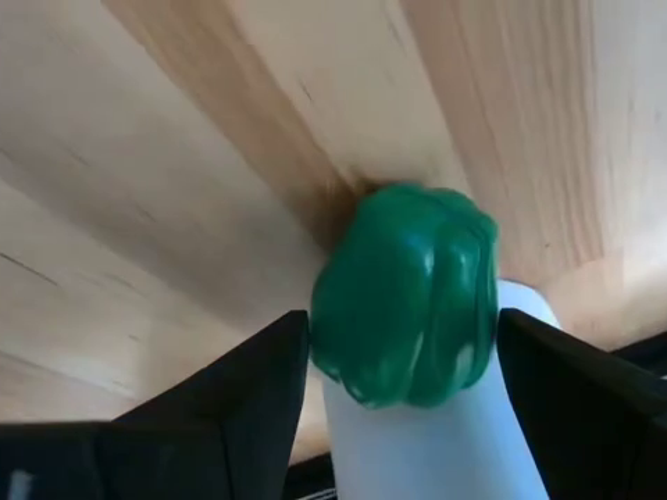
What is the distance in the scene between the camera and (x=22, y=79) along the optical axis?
0.083m

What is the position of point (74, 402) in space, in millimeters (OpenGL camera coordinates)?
(-95, -56, -172)

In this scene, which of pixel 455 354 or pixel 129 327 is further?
pixel 129 327

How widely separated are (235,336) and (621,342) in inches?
7.87

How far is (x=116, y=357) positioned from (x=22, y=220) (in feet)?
0.218

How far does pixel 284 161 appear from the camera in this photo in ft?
0.347

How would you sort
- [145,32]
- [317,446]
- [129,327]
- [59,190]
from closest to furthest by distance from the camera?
[145,32], [59,190], [129,327], [317,446]

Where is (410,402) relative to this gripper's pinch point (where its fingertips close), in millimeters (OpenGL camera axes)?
(1, -18, -1)

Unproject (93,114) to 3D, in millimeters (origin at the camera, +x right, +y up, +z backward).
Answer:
(-46, 26, -90)

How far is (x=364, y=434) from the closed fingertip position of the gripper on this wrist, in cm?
4.5

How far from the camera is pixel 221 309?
146 mm

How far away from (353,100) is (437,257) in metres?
0.038

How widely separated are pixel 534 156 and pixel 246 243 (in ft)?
0.265

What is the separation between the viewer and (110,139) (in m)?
0.094

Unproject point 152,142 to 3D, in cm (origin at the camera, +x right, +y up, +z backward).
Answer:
(-3.7, 2.2, -9.6)

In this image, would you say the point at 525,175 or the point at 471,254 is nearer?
the point at 471,254

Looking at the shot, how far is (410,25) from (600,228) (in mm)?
104

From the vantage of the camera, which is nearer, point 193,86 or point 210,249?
point 193,86

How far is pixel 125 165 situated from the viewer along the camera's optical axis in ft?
0.327

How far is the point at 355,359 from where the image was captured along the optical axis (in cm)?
10.5

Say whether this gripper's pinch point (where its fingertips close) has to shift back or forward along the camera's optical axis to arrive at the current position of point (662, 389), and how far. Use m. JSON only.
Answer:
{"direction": "back", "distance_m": 0.045}

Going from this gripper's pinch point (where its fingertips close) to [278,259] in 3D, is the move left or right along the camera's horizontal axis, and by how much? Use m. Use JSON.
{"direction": "left", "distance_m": 0.034}

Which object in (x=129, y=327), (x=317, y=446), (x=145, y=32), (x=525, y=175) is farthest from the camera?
(x=317, y=446)

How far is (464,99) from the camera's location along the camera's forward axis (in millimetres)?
101

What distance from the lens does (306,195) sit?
0.376 ft

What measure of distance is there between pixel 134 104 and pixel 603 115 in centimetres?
11.0

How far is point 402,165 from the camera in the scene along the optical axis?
112 mm
